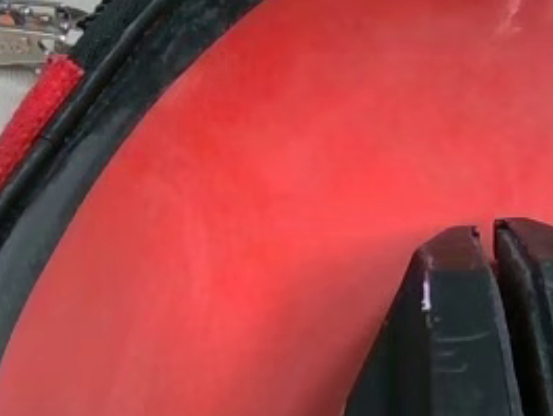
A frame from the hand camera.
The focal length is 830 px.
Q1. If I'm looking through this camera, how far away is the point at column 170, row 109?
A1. ~11.1 cm.

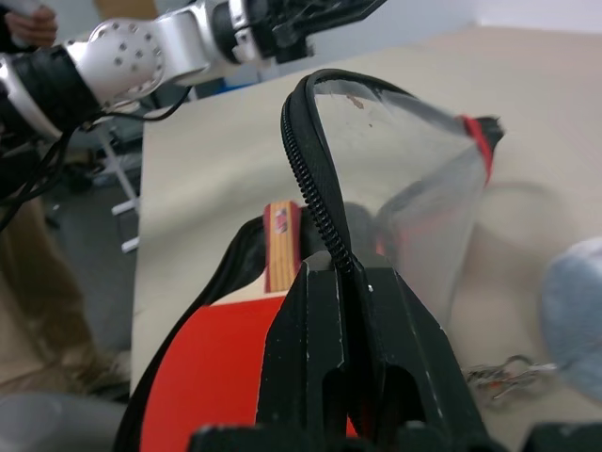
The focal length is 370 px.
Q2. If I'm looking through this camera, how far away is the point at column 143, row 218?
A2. ~37.9 cm.

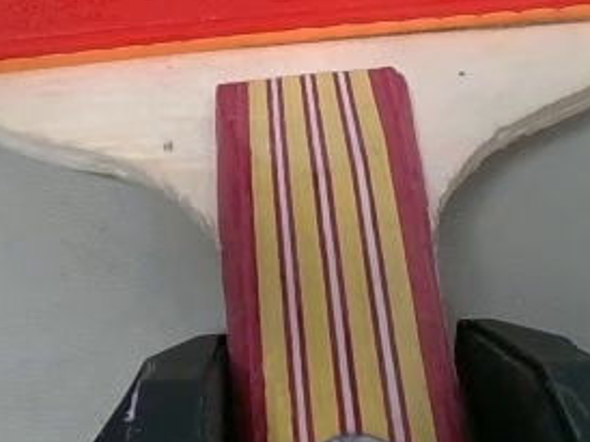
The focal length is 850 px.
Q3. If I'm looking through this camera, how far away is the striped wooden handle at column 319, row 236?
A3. ~10.7 cm.

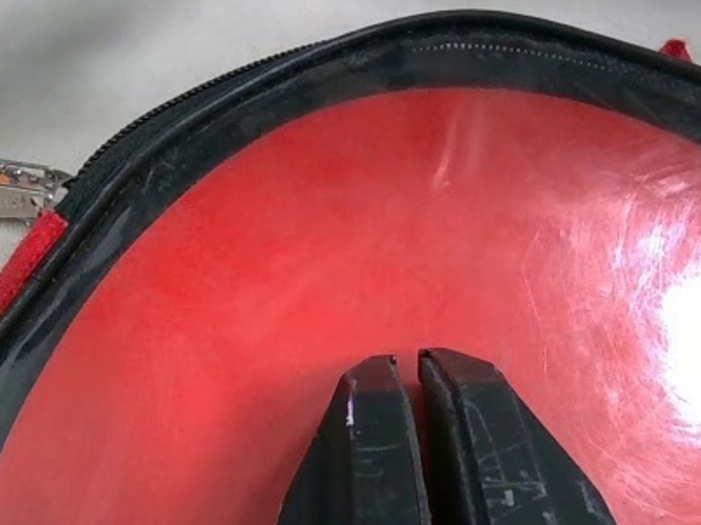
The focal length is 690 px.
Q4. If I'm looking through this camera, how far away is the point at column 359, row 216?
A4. ~12.3 cm.

